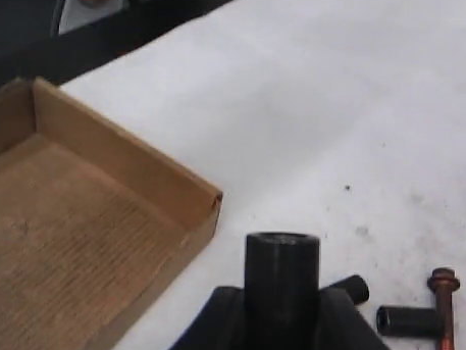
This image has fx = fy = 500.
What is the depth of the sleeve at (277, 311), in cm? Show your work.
Actual size ~ 1.5 cm
Endpoints: (246, 311), (317, 312)
Size in pixels = sqrt((317 - 246)**2 + (312 - 311)**2) = 71 px
Depth = focal length * actual size / size in pixels = 500 * 1.5 / 71 = 10.6 cm
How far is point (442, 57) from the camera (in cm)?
50.5
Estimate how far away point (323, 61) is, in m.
0.47
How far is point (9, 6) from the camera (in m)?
0.88
